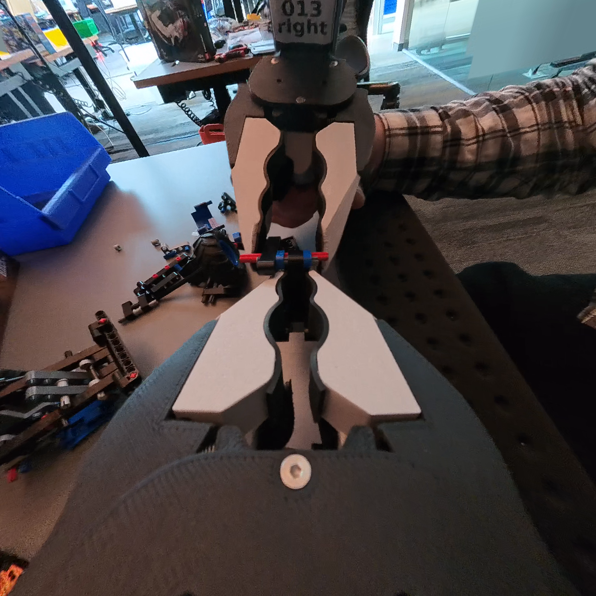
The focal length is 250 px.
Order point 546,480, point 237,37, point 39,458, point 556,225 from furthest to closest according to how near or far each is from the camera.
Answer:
point 237,37, point 556,225, point 39,458, point 546,480

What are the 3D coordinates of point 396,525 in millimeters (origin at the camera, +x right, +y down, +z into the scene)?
(17, 39, 42)

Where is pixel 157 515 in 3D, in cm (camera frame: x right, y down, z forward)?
(-2.4, 3.8, 4.3)

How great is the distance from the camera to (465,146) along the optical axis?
0.25 m

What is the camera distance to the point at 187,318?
0.25 meters

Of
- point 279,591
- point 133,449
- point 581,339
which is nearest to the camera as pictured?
point 279,591

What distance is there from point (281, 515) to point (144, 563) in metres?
0.02

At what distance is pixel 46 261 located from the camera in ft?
1.11

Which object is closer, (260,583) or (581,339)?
(260,583)

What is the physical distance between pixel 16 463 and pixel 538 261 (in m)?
1.54

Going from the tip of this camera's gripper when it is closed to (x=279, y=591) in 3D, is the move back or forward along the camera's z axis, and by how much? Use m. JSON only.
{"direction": "back", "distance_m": 0.115}

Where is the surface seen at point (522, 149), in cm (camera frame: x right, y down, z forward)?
(22.1, -14.6, 24.6)

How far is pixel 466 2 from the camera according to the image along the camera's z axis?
110.14 inches

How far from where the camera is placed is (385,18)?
3.60 meters

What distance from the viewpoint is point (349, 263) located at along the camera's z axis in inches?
9.26

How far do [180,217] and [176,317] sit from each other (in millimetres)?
176

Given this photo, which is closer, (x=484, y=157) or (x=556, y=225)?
(x=484, y=157)

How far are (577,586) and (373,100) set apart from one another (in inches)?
76.72

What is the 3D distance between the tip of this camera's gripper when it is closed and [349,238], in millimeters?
125

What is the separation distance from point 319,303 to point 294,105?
14.0 cm

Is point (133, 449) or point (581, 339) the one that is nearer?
point (133, 449)

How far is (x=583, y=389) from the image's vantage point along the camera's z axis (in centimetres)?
24.9

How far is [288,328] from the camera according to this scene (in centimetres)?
13.4

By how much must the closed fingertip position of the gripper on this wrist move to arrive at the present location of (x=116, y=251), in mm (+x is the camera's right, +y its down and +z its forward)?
(-240, -46, 179)

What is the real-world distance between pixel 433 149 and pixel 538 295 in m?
0.24

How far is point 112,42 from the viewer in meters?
3.86

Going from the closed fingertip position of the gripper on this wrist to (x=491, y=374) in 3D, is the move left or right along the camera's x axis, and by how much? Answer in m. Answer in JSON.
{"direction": "right", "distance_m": 0.126}
